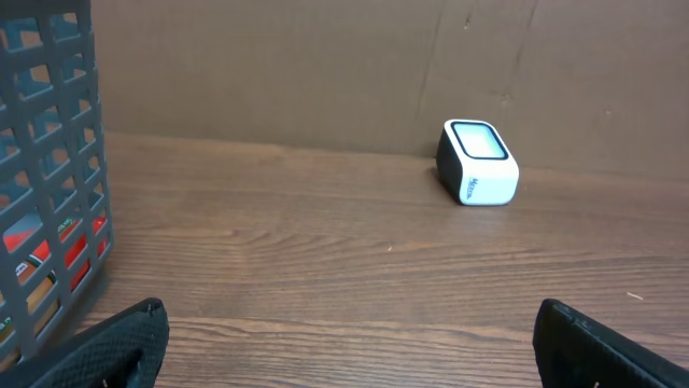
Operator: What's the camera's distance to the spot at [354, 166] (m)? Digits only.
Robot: 0.575
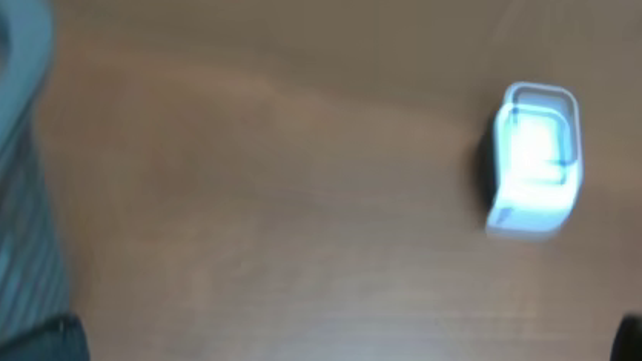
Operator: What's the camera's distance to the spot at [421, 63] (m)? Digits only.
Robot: 0.612
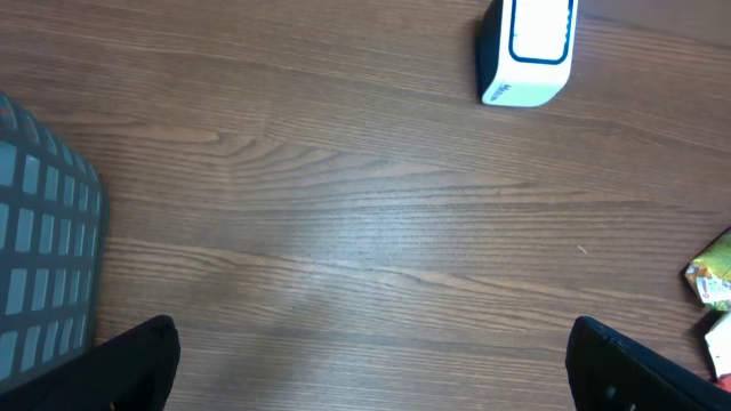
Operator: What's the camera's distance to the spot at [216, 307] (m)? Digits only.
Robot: 0.368
